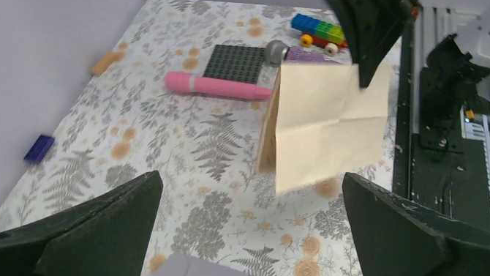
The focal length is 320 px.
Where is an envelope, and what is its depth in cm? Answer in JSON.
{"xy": [326, 116], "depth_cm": 33.3}
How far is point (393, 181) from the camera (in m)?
0.542
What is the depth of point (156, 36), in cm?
82.2
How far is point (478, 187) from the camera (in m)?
0.513
